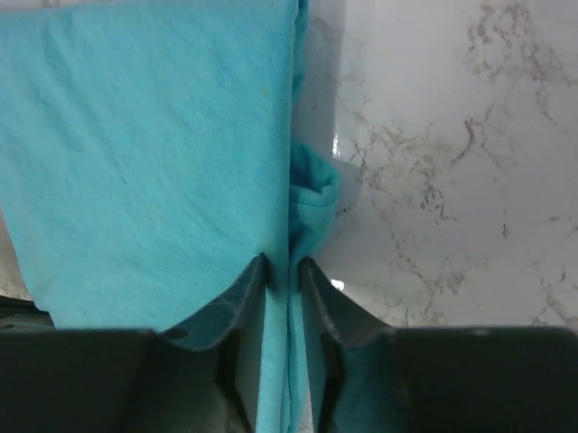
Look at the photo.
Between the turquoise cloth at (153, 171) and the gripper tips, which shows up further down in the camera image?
The gripper tips
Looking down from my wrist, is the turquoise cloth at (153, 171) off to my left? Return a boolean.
True
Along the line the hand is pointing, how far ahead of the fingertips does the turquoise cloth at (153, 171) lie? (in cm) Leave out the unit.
3.8
